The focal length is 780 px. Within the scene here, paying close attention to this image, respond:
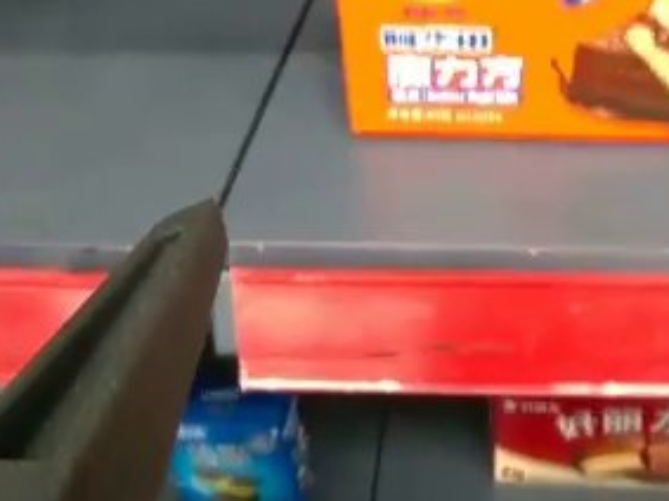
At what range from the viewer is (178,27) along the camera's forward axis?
397 mm

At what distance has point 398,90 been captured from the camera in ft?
0.952

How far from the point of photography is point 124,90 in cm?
35.0

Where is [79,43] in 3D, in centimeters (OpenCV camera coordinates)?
(-11.8, -9.8, 39.2)

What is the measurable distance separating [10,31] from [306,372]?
250 mm

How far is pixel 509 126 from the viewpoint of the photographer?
0.948ft

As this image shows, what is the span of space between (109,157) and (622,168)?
0.631 feet

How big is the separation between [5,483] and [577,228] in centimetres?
20.6

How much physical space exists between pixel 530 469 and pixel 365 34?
0.472 metres

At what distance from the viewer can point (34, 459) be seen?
8.4 cm

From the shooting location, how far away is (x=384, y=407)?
71.1 centimetres

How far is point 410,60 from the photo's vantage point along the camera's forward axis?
28.3cm

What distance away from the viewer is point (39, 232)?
0.912 ft

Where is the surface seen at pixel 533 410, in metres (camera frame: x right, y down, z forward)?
(0.155, 0.125, 0.588)

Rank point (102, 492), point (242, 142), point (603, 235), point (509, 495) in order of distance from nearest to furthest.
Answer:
point (102, 492) → point (603, 235) → point (242, 142) → point (509, 495)

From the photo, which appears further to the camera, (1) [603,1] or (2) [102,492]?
(1) [603,1]

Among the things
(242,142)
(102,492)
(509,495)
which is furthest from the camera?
(509,495)

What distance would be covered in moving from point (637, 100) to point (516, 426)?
0.392 metres

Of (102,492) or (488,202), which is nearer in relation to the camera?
(102,492)

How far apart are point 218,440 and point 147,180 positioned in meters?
0.344

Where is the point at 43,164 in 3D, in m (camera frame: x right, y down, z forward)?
(-0.106, -0.032, 0.311)

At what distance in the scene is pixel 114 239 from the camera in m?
0.271
